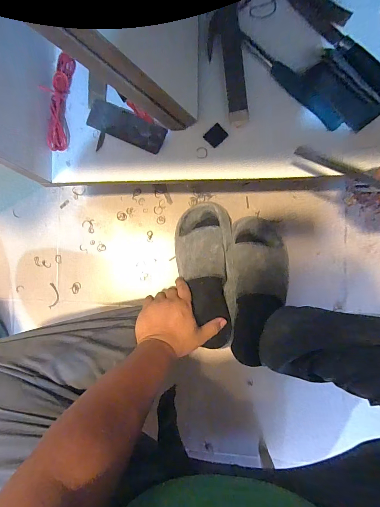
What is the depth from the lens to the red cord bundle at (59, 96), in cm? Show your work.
Edge pixels: (65, 53), (55, 151)
Actual size parallel to the image plane ≈ 16.0 cm
Size in the image = √((65 - 55)² + (151 - 53)²) = 99 px
Focal length ≈ 290 px
Depth = focal length · actual size / size in the image = 290 · 16.0 / 99 = 46.9 cm
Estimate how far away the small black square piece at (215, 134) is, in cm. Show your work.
Edge pixels: (208, 143), (223, 128)
Actual size parallel to the image plane ≈ 3.4 cm
Size in the image = √((223 - 208)² + (143 - 128)²) = 21 px
Depth = focal length · actual size / size in the image = 290 · 3.4 / 21 = 47.0 cm
